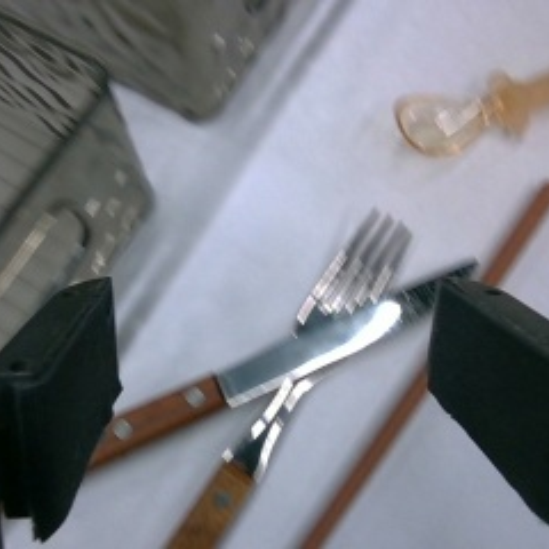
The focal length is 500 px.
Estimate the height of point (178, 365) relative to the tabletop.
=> 0.0 cm.
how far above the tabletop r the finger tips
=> 7.8 cm.
